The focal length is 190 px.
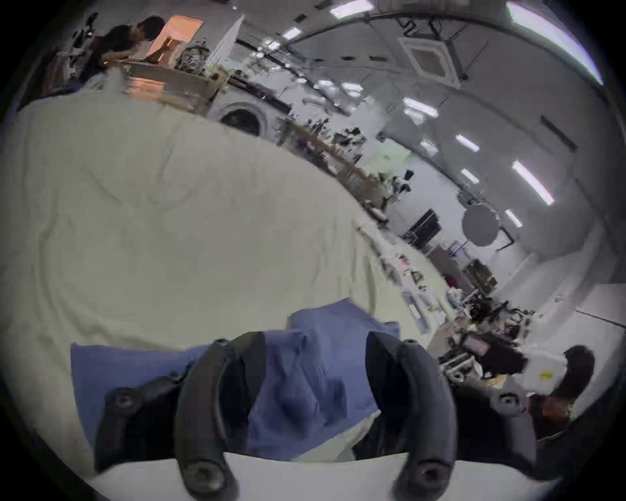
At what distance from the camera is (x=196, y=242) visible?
21.5 cm

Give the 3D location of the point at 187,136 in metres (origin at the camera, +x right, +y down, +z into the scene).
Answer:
(-0.362, -0.330, 0.387)

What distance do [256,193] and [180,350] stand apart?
0.359m

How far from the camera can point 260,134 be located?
1.297 m

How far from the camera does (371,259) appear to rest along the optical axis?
0.569 metres

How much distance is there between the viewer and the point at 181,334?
5.33 inches

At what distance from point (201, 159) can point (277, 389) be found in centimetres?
46.7

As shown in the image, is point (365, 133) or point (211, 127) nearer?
point (211, 127)

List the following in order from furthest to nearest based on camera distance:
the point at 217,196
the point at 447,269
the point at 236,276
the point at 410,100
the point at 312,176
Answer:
the point at 410,100 > the point at 447,269 > the point at 312,176 > the point at 217,196 > the point at 236,276

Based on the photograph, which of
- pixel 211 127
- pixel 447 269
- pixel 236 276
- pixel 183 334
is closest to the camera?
pixel 183 334

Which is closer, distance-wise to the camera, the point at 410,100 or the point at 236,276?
the point at 236,276

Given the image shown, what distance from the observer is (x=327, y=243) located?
456mm

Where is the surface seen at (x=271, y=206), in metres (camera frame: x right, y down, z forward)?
(-0.095, -0.099, 0.404)

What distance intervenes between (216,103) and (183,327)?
1.493 meters

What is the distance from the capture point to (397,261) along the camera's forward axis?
601 mm

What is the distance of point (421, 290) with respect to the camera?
0.643m

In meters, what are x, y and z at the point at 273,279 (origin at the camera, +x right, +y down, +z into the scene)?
(-0.059, 0.042, 0.267)

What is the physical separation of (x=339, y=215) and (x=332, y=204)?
7.6 centimetres

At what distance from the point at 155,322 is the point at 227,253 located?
0.136m

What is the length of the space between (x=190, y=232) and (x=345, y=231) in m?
0.460

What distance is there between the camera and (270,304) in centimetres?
23.4

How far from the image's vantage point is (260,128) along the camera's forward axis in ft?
4.108

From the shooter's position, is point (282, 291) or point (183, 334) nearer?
point (183, 334)
